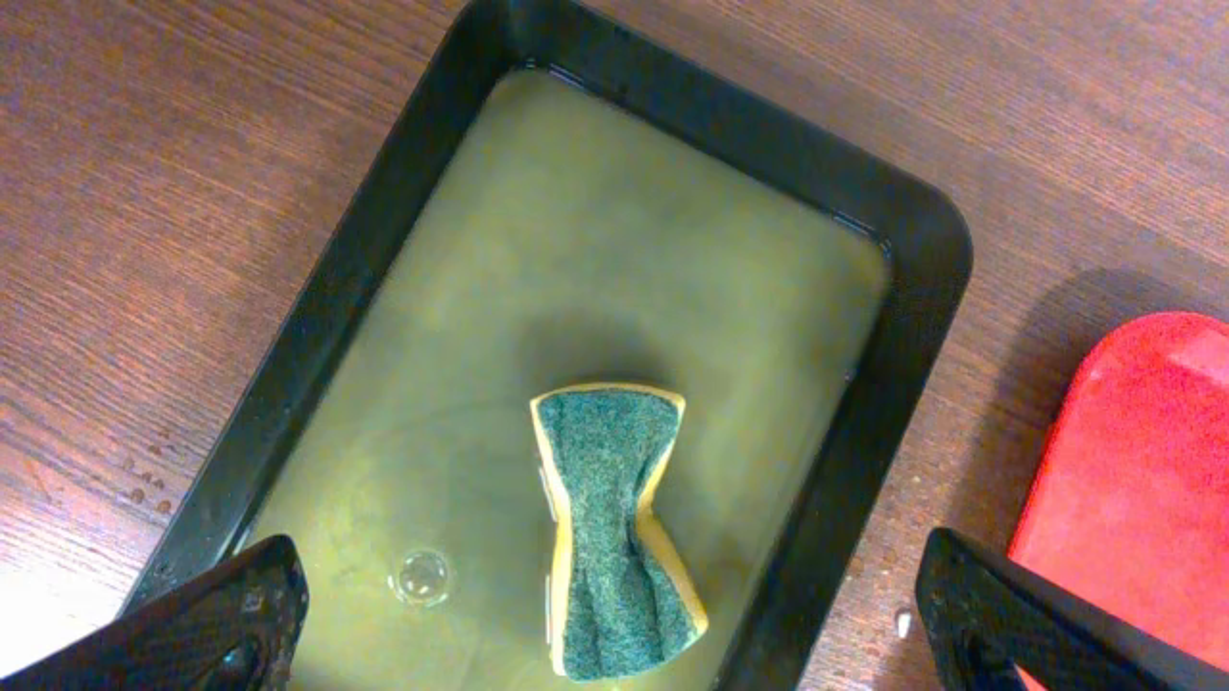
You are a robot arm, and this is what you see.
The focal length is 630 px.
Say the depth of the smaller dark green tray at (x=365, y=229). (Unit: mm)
Roughly 202 mm.
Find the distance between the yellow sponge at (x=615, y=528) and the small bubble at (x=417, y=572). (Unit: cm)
Around 7.6 cm.
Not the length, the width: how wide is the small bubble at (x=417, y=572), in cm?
Maybe 1.9 cm.
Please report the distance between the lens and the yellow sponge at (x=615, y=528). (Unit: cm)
Somewhere near 20.0 cm.
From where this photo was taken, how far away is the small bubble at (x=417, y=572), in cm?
It's 21.9 cm away.
